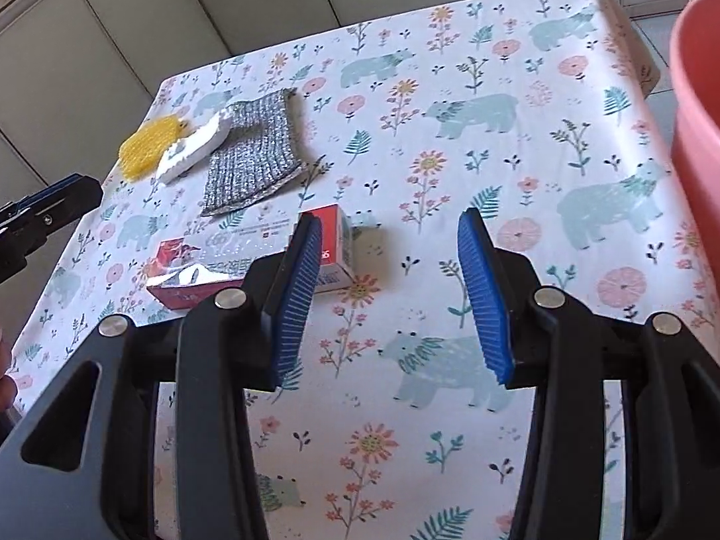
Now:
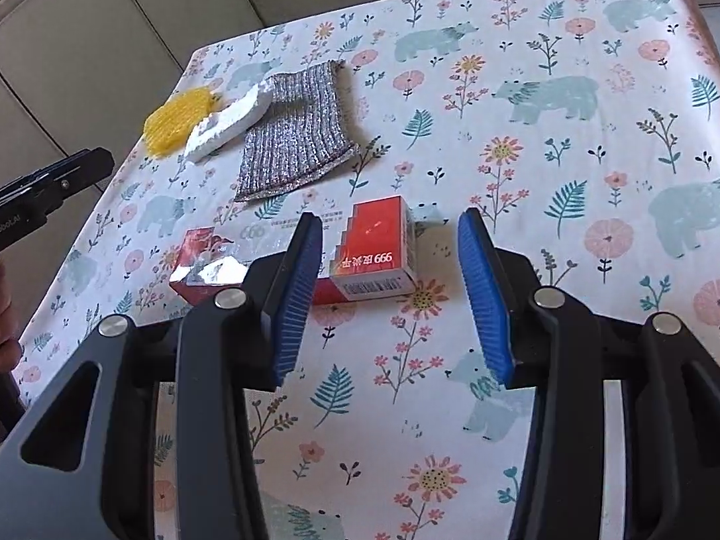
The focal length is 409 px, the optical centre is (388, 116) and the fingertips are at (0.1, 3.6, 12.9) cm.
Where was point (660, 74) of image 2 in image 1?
[576, 88]
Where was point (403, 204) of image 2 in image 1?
[339, 211]
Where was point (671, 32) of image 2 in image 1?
[590, 48]
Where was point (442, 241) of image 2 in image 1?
[375, 242]
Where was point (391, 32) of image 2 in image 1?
[338, 60]
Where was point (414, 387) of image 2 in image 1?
[353, 364]
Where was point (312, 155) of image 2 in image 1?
[267, 173]
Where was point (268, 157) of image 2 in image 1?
[229, 176]
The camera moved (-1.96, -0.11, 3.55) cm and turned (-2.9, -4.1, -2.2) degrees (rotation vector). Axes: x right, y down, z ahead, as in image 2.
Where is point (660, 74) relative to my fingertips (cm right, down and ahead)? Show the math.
Same point in image 1: (576, 88)
Lens distortion: too large to triangulate
Estimated depth ≈ 20.8 cm
Right of the camera ≈ 16.5 cm
Down from the camera ≈ -2.6 cm
From the fingertips = (right, down, depth) − fingertips = (16.5, -2.6, 20.8) − (0.1, 3.6, 12.9) = (16.4, -6.2, 7.9) cm
Between the fingers? no
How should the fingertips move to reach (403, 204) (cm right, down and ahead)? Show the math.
Same point in image 1: (339, 211)
Lens distortion: small
Without the rotation = (339, 211) rotated by (2.9, 4.1, 2.2) degrees = (366, 188)
Disparity in x = 366 − 403 = -37 px
Pixels from centre = 366 − 388 = -22 px
Depth = (focal length × move right − pixels from centre × move ahead) / disparity = (409 × (-1.96) − (-22) × 3.55) / (-37) = (-801.64 − (-78.1)) / (-37) = -723.54 / (-37) = 19.6 cm
Right of the camera = (x − centre x) × depth / focal length = (403 − 388) × 19.6 / 409 = 0.7 cm
Down from the camera = (y − centre y) × depth / focal length = (204 − 116) × 19.6 / 409 = 4.2 cm
From the fingertips = (right, down, depth) − fingertips = (0.7, 4.2, 19.6) − (0.1, 3.6, 12.9) = (0.6, 0.6, 6.7) cm
Between the fingers? no
